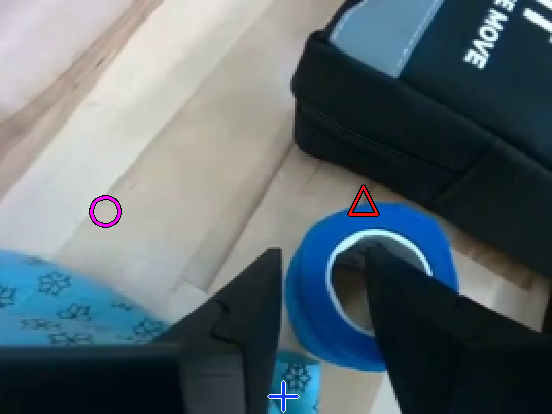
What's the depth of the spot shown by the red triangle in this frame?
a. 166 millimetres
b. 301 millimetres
a
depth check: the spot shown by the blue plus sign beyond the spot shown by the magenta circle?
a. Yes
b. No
b
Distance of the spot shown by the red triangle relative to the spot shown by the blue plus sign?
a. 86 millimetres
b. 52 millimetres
a
